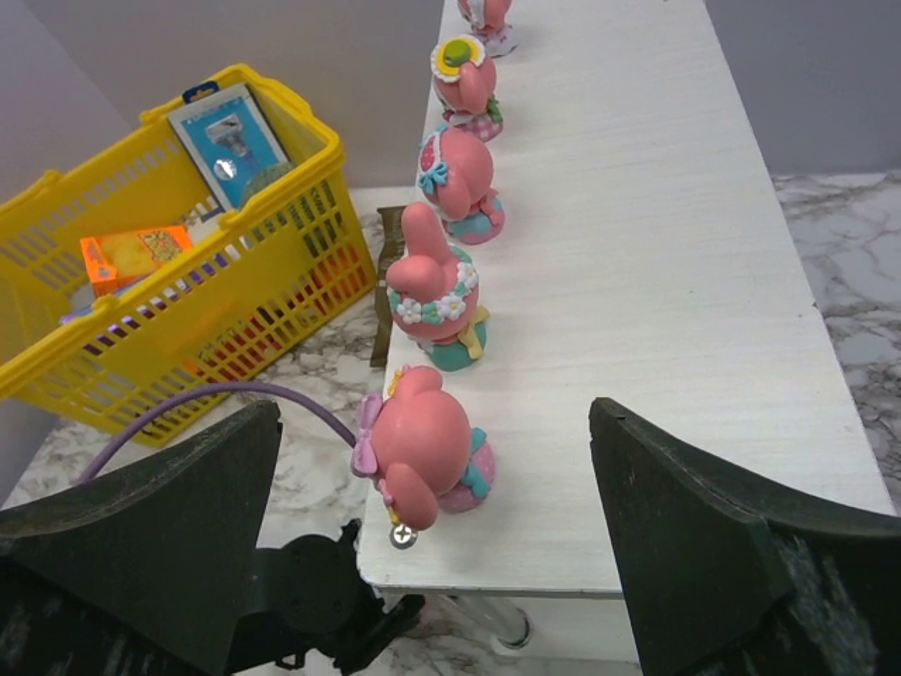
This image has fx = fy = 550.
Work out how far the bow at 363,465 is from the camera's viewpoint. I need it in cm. Approx. 19.3 centimetres.
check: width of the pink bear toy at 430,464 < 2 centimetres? No.
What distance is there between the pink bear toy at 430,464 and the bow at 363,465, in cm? Approx. 2.4 centimetres.
